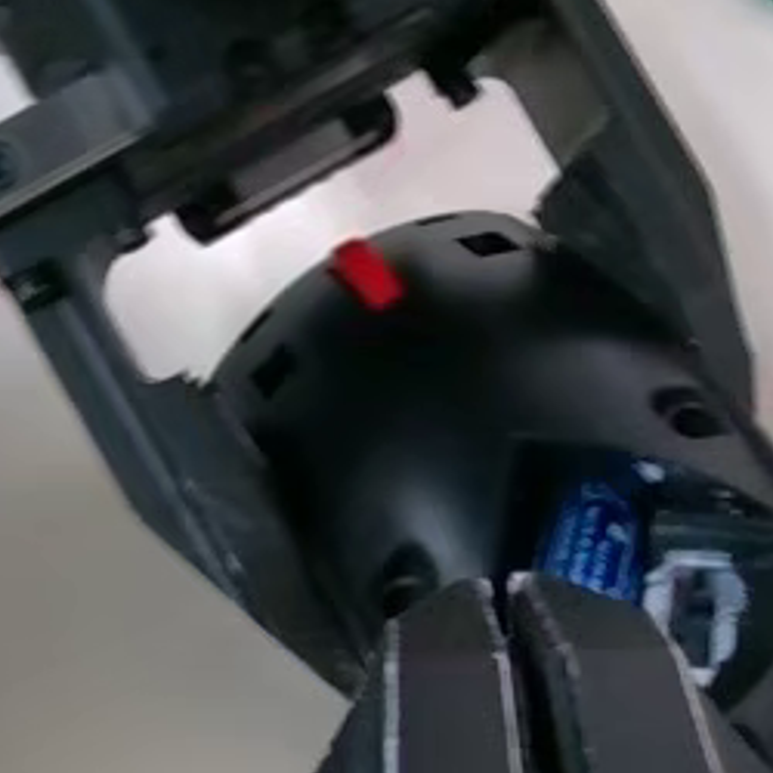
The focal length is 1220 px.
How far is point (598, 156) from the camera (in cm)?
15.9
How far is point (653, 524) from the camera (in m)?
0.143
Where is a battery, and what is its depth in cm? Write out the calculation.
Position in the image: (592, 548)
Edge pixels: (553, 519), (640, 551)
Span in the image = √((640 − 553)² + (551 − 519)²) = 93 px
Real span ≈ 1.1 cm
Distance = focal length × real span / span in the image = 1220 × 1.1 / 93 = 14.4 cm
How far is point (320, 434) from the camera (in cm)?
15.8
